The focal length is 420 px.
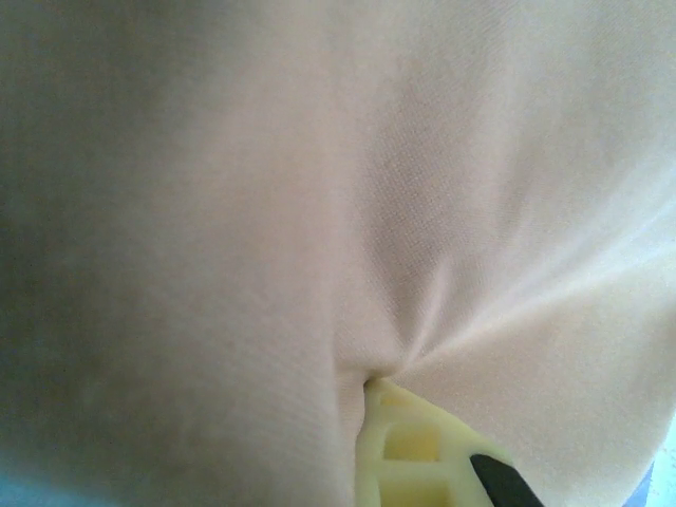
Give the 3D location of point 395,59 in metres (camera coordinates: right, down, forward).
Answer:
(0.015, -0.047, 0.100)

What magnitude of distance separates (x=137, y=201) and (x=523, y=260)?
4.74 inches

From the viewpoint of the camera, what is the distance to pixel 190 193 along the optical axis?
7.9 cm

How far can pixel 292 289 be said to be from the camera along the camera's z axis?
0.094 meters

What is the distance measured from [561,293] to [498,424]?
0.059 metres

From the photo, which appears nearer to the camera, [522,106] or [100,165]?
[100,165]

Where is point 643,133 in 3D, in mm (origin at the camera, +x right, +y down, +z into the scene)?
(112, -44, 149)

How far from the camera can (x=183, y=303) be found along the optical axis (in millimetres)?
81

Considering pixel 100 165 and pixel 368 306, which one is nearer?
pixel 100 165

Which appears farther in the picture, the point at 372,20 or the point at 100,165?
the point at 372,20

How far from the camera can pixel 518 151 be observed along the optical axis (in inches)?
5.06

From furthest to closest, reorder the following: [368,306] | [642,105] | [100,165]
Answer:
[642,105] > [368,306] > [100,165]

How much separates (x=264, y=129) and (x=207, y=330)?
0.139 ft

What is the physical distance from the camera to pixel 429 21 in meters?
0.100

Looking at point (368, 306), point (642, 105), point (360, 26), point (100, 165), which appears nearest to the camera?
point (100, 165)

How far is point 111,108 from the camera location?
70mm

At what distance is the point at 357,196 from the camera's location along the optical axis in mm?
105

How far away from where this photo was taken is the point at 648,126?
0.485 feet

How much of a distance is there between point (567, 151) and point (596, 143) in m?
0.014

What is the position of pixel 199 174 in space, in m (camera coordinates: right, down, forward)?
(-0.025, -0.015, 0.079)

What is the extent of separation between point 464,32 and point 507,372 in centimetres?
12.3

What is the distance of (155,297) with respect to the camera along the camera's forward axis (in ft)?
0.256

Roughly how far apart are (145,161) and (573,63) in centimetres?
13.0
